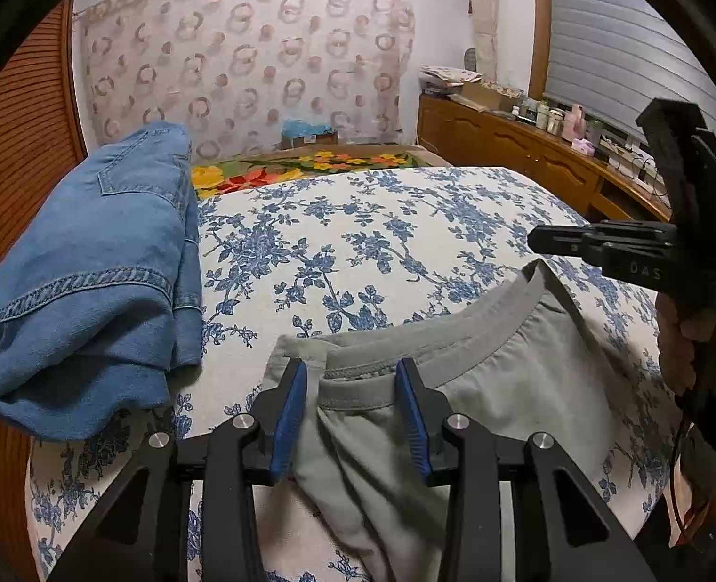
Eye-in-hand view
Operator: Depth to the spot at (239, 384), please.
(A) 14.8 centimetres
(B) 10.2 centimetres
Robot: A
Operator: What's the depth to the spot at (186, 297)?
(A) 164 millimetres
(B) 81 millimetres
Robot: A
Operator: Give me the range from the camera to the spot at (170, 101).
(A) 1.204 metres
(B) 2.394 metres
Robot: A
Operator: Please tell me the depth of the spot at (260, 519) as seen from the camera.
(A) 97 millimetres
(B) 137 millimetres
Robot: A
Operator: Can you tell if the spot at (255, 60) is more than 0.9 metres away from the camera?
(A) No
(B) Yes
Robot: B
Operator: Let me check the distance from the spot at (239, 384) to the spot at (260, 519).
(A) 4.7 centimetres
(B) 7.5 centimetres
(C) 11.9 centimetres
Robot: B
